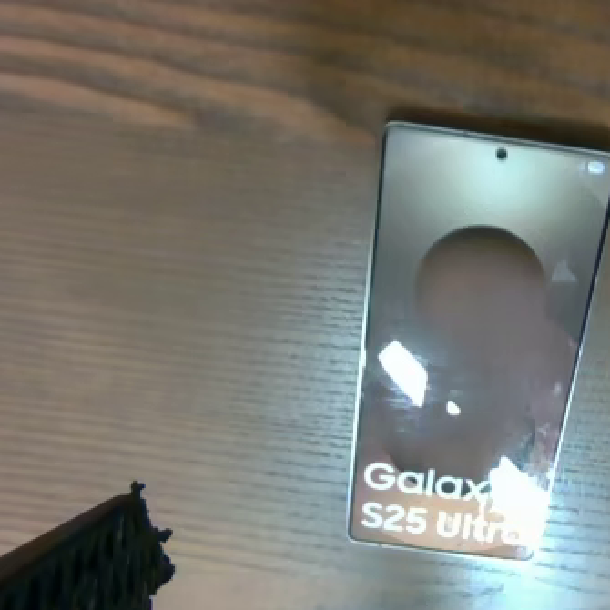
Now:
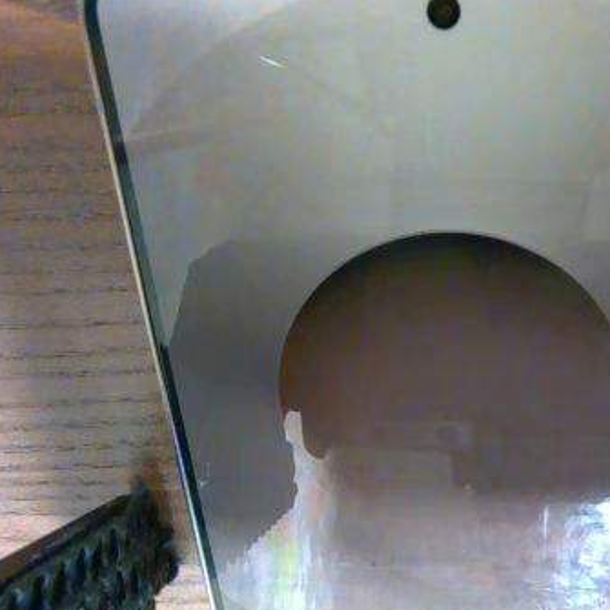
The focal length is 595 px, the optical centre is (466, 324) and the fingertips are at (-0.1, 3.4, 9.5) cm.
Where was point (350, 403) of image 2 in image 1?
[439, 288]
